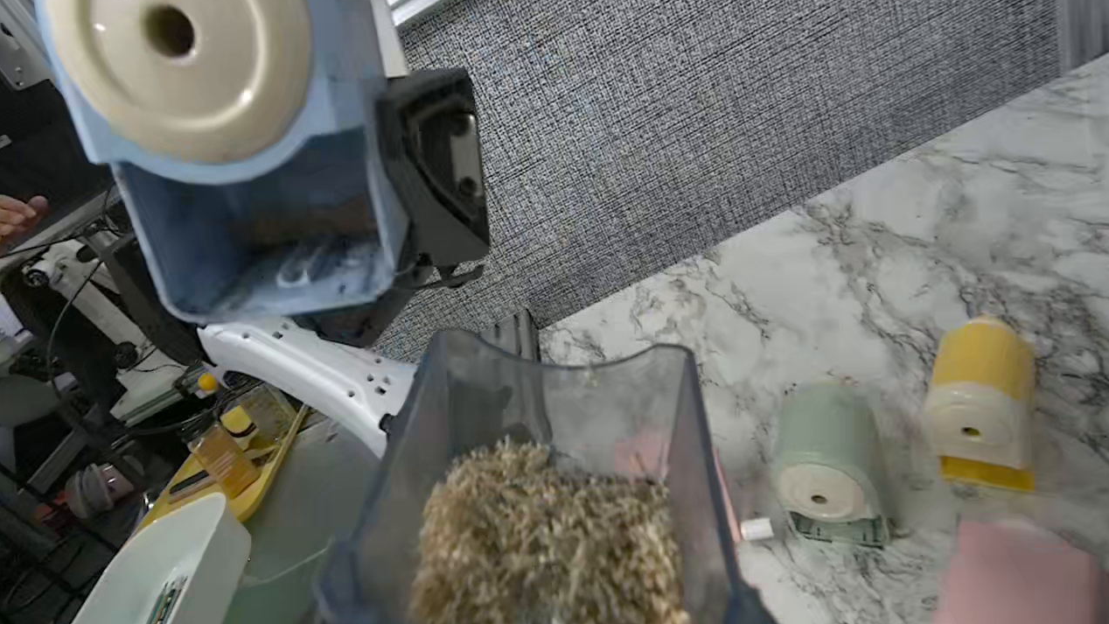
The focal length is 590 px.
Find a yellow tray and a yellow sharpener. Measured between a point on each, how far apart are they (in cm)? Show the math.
Yellow tray: pixel (270, 458), depth ≈ 81.0 cm
Yellow sharpener: pixel (975, 414), depth ≈ 33.1 cm
Offset in the image plane ≈ 63.6 cm
Depth offset = 81.0 - 33.1 = 47.9 cm
Total distance = √(offset in the image plane² + depth offset²) = √(63.6² + 47.9²) = 79.6 cm
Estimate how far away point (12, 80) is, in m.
0.720
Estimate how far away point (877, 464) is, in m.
0.357
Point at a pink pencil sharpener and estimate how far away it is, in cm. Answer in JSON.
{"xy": [1022, 607], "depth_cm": 25.5}
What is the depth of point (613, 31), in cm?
67.7
